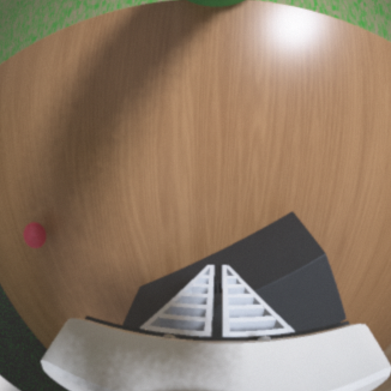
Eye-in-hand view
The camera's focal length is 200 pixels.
In gripper terms, how much left/right and up/down until the tool tip points at the box at pixel (x=269, y=271)? In centimetres, please. Leave out the unit. Use signs: + is right and up.
[3.8, -1.8]
Is the ball at pixel (x=35, y=235) at a distance of less than 16 cm from the tips of the gripper fingers?
no
What advance is still needed to bring the fingertips level with the box at pixel (x=269, y=271)? In centimetres, please. Leave out the unit.
1.9
